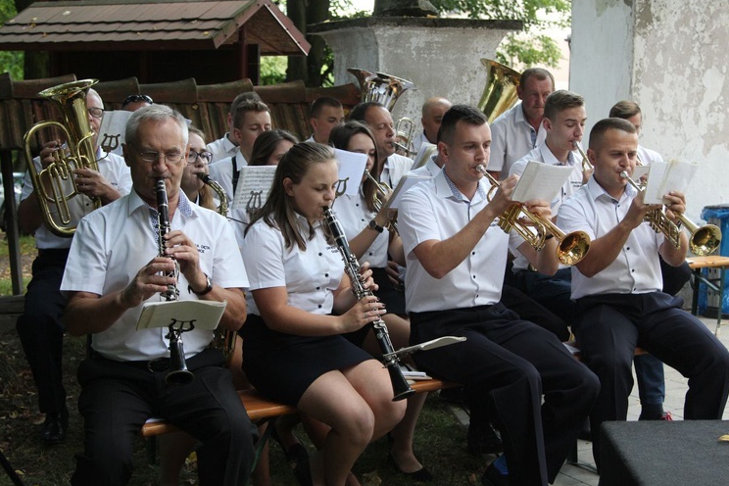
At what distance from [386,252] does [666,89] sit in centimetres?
394

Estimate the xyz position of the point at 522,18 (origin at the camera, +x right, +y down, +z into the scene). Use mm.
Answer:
(3382, -4805, 20297)

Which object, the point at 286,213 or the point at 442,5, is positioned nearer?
the point at 286,213

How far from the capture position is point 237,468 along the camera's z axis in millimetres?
3441

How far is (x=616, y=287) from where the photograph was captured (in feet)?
15.5

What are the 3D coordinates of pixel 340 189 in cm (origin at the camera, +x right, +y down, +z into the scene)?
(-12, -26, 469)

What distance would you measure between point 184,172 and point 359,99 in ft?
11.2

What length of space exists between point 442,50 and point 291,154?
430cm

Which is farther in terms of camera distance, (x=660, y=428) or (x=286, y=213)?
(x=286, y=213)

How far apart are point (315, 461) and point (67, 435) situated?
5.33ft

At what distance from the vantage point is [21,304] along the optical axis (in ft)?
21.4

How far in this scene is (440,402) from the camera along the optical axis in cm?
561

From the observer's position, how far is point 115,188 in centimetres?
470

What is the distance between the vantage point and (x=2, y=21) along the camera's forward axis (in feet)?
66.5

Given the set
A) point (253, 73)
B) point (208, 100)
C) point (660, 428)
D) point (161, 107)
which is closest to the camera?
point (660, 428)

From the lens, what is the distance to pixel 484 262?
14.5 feet

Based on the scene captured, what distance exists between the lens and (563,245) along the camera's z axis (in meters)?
4.40

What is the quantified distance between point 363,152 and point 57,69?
5.53 metres

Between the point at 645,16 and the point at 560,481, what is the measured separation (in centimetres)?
477

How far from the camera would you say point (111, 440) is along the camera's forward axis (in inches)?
130

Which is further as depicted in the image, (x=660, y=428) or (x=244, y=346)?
(x=244, y=346)

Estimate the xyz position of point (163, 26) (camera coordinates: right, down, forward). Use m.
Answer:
(-1.78, -1.91, 8.39)

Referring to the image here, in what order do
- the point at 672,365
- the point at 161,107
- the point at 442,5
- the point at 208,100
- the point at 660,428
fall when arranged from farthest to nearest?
the point at 442,5, the point at 208,100, the point at 672,365, the point at 161,107, the point at 660,428
